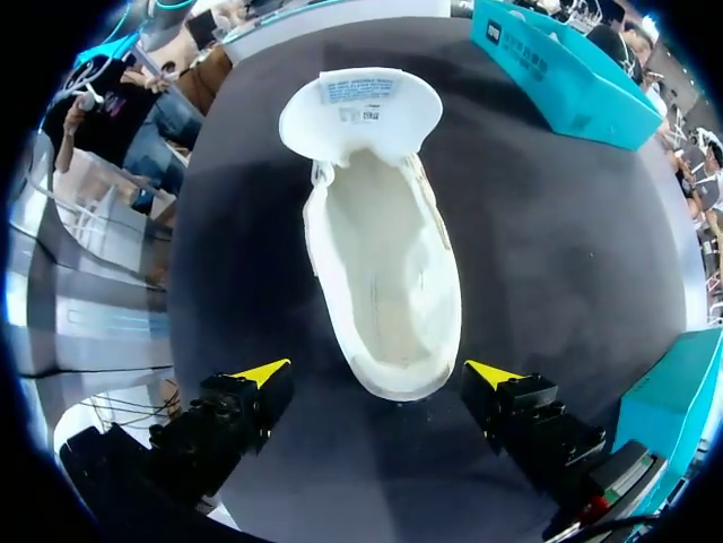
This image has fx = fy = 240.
1. Please determine whether the point at (197, 160) is closer to the camera than the point at (359, 396).
no
2. So which is further, the point at (232, 388) or the point at (494, 293)?
the point at (494, 293)
3. From the camera, how far is the point at (176, 267)? Use centimeters.
26.9cm
